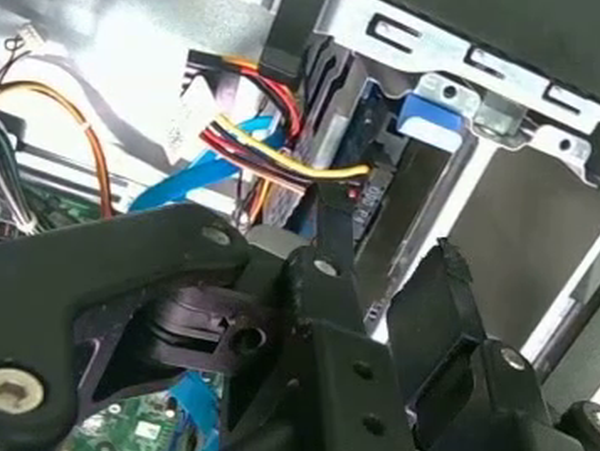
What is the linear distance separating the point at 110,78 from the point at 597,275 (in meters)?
0.236

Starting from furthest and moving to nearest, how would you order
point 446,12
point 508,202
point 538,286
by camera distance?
1. point 508,202
2. point 538,286
3. point 446,12

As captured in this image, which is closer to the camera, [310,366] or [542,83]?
[310,366]

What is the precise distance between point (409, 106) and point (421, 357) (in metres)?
0.072

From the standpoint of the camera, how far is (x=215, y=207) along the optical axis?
348mm

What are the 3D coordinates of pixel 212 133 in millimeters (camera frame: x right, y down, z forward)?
(-24, -25, 188)

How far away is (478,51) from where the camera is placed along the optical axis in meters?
0.155

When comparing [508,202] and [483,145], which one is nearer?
[483,145]

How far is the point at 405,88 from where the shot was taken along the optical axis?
171 mm

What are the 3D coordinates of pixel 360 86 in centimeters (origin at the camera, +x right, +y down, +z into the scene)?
(1.7, -3.7, 18.4)

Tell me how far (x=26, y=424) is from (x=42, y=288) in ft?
0.071

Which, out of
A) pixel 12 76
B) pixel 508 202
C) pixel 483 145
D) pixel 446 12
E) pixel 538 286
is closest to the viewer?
pixel 446 12

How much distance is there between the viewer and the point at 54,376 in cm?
6.9

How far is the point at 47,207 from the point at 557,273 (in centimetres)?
19.5

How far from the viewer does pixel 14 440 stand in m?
0.061

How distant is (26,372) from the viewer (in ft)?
0.226

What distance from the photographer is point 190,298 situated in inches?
3.99

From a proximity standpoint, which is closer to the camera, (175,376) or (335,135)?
(175,376)

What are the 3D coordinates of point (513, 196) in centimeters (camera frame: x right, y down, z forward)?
(8.9, -1.2, 27.6)

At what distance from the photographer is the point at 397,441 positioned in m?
0.077

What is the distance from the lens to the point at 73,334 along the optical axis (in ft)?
0.252

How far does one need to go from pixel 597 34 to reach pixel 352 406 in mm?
114

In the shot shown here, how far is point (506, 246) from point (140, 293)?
7.99 inches
